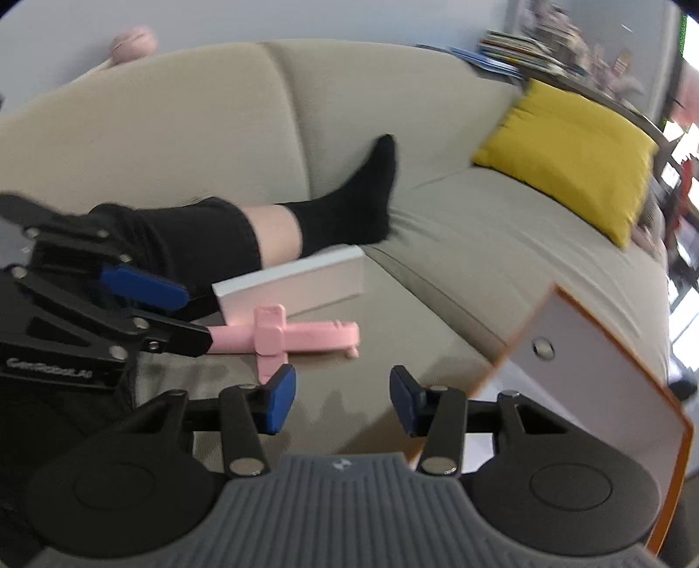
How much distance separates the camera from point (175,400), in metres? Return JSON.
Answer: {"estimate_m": 0.081}
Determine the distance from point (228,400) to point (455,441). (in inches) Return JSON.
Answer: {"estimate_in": 2.5}
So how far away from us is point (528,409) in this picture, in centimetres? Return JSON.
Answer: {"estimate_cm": 7.7}
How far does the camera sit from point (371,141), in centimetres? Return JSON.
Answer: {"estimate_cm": 41.5}
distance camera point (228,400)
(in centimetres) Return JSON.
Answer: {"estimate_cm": 8.6}
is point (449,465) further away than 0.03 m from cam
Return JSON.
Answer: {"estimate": true}
